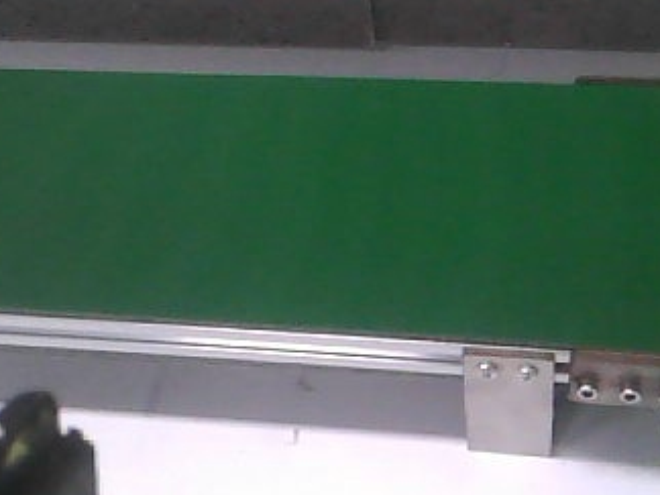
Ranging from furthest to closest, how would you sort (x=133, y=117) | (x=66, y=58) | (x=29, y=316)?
(x=66, y=58) → (x=133, y=117) → (x=29, y=316)

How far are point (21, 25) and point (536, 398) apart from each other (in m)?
0.341

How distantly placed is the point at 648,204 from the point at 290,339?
0.153 metres

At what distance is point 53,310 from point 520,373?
181mm

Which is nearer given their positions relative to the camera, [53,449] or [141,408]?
[53,449]

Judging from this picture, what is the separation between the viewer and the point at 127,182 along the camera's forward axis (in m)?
0.443

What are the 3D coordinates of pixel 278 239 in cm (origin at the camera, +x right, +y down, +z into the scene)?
(-2.1, -0.3, 41.1)

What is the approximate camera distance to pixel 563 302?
373 mm

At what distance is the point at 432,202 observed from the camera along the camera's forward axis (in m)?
0.414

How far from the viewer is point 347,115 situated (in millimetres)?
454

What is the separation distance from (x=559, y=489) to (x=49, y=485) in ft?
1.059

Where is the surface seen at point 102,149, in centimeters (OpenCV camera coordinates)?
(-10.2, -4.4, 45.8)

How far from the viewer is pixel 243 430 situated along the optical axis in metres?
0.436

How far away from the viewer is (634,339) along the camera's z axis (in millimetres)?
357

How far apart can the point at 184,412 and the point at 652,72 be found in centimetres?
28.1

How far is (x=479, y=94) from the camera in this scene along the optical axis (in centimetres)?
45.1

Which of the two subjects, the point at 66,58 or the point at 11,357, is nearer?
the point at 11,357

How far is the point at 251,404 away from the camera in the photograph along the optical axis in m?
0.445

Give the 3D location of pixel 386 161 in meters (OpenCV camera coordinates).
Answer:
(0.024, -0.037, 0.432)

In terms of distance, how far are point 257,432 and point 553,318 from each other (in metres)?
0.141

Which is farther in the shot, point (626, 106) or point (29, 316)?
point (626, 106)

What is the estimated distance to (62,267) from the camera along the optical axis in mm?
414

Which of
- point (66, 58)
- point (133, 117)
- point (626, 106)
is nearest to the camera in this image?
point (626, 106)
